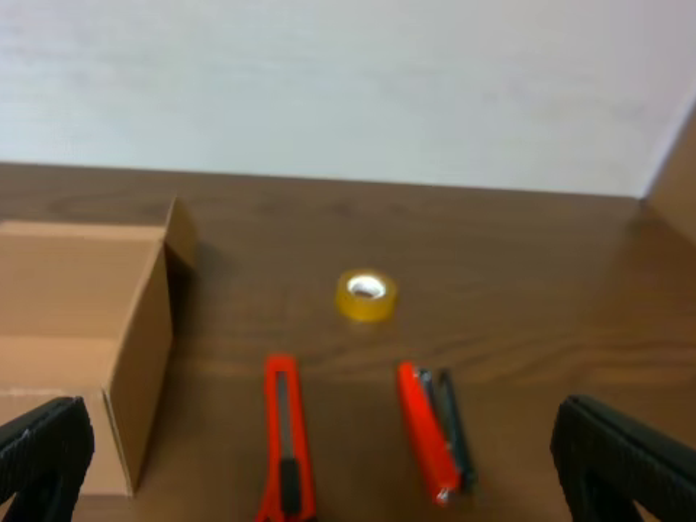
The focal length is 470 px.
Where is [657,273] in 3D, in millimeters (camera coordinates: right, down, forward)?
(355, 14, 567)

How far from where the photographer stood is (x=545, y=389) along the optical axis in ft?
1.298

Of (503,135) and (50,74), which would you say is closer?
(50,74)

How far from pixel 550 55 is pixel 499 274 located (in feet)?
0.950

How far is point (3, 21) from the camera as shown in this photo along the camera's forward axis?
484 mm

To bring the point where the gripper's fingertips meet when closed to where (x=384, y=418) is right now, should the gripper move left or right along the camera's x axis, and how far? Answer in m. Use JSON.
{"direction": "right", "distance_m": 0.034}

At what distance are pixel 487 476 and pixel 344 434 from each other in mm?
100

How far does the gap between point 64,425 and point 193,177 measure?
0.565 m

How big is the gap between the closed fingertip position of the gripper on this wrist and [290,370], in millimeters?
274

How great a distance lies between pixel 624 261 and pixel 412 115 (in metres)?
0.309

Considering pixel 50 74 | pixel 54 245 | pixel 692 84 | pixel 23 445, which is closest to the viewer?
pixel 23 445

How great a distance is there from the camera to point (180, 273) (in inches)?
17.46

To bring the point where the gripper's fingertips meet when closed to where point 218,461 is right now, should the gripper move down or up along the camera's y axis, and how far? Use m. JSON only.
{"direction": "down", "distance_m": 0.097}

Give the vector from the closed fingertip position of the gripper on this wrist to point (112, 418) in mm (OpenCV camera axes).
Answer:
(-112, 46, 135)

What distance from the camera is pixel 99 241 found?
318mm

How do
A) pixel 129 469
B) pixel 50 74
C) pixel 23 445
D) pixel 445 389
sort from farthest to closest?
pixel 50 74 > pixel 445 389 > pixel 129 469 > pixel 23 445

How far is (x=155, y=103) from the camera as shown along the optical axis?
55.5cm

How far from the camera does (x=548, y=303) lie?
49.0 cm

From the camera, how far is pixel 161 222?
509 mm

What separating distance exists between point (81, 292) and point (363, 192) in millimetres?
384

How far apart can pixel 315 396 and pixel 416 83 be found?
0.414 m

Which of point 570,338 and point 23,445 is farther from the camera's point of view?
point 570,338

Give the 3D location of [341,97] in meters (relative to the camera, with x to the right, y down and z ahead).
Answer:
(-0.009, -0.204, 0.587)

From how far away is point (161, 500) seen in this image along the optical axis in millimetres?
275

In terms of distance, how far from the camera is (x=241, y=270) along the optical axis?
46.4 centimetres

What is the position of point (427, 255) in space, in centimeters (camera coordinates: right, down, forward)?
(8.6, -0.6, 52.9)

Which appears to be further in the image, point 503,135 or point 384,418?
point 503,135
